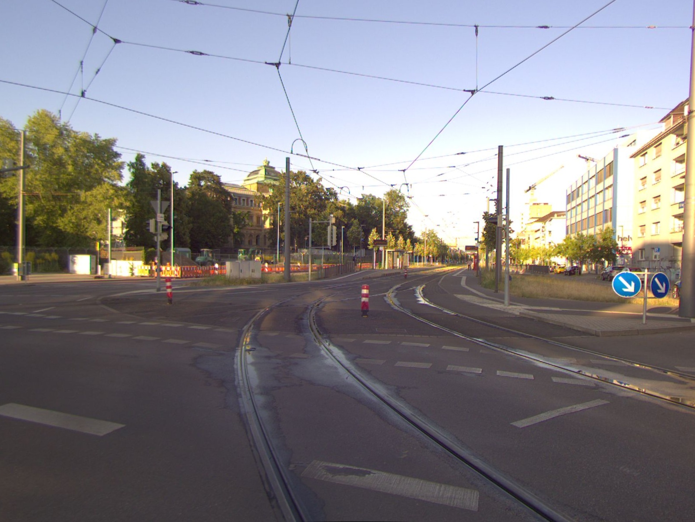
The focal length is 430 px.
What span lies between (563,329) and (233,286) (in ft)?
49.5

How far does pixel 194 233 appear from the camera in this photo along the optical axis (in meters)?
80.8

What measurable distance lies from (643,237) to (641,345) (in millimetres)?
51449

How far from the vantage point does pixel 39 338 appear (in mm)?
7492

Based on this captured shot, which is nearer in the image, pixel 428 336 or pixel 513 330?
pixel 428 336

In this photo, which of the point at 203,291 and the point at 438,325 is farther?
the point at 203,291

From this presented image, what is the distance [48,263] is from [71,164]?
71.8ft

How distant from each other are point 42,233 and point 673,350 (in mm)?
74682

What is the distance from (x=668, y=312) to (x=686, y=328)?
12.1ft

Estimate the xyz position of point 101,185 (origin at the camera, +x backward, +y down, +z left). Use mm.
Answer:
(-58989, -9752, 33272)

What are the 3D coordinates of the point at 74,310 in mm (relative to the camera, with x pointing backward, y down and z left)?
(-11307, 1249, 7057)

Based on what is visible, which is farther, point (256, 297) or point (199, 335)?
point (256, 297)

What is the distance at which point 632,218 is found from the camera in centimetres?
5285

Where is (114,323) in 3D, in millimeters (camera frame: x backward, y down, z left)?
(-9262, 1282, 4972)

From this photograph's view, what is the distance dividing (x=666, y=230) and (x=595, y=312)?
140 feet

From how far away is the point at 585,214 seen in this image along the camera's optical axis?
76.1 m

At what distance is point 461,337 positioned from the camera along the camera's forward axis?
8.04 m

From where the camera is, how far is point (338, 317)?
415 inches

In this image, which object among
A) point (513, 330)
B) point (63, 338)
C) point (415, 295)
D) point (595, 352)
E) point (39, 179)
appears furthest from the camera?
point (39, 179)

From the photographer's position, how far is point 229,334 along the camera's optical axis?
8199 millimetres

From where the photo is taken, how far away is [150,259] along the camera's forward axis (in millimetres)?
41777

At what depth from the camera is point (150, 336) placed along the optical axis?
7798mm

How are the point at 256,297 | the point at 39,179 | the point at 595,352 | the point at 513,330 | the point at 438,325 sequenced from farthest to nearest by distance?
the point at 39,179 > the point at 256,297 > the point at 438,325 > the point at 513,330 > the point at 595,352
